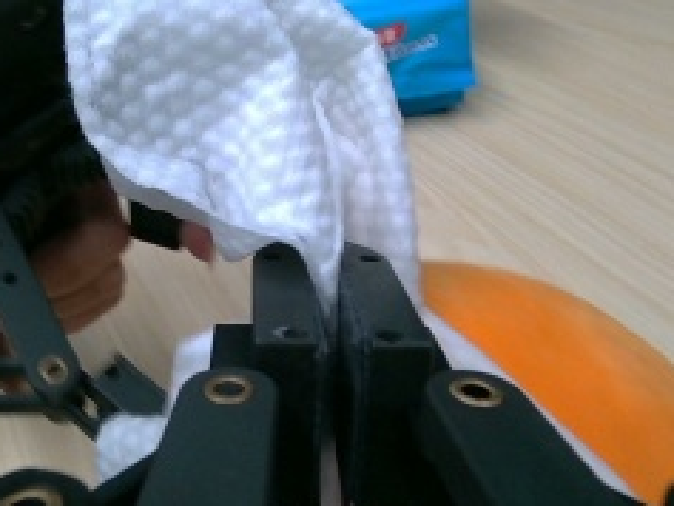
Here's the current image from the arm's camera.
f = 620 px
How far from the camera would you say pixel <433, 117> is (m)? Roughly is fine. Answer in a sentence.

Pixel <433, 117> has a depth from the camera of 0.40m.

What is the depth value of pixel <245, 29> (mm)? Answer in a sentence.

Pixel <245, 29> appears at a camera distance of 95mm.

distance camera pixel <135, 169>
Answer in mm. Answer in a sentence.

From the viewpoint of this photo, pixel <135, 169> is 98mm away.

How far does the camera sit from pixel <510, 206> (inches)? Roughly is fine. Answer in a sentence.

The z-distance from the camera to pixel <510, 206> is 13in.

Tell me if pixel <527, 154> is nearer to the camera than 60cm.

Yes.

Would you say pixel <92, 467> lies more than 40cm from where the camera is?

No.

